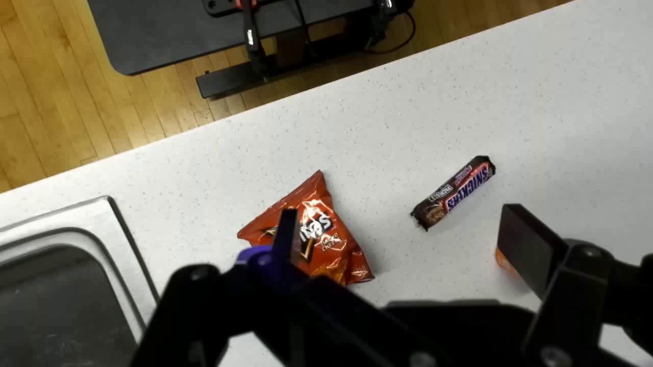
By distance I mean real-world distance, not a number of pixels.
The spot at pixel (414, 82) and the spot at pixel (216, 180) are 28.8 centimetres apart.
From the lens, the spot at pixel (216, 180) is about 47.6 centimetres away.
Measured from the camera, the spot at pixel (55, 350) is 46.7 centimetres away.
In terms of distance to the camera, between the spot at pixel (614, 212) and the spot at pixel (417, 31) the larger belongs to the spot at pixel (417, 31).
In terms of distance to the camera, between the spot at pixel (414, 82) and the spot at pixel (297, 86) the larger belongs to the spot at pixel (297, 86).
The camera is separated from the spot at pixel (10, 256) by 44.3 centimetres.
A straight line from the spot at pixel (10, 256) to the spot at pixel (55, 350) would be 12.9 centimetres long.
